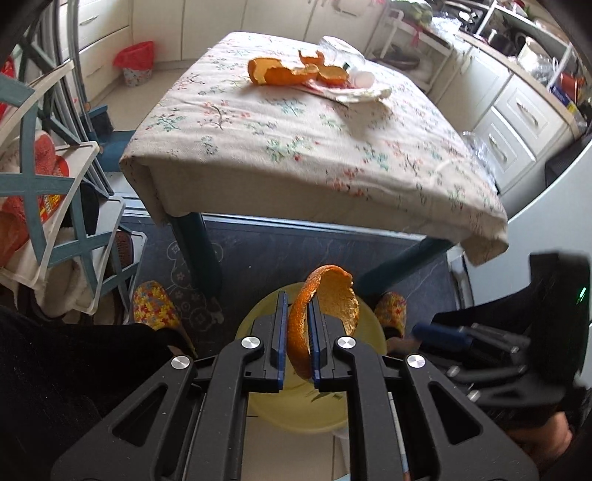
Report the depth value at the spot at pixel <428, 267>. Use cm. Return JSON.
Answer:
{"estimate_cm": 72.1}
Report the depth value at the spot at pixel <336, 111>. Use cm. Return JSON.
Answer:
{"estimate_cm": 24.1}
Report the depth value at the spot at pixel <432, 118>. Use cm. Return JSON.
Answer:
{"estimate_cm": 34.0}
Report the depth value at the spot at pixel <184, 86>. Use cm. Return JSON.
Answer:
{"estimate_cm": 20.5}
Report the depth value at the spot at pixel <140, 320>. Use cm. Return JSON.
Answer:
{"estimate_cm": 39.0}
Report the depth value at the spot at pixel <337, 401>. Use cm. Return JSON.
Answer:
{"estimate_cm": 30.6}
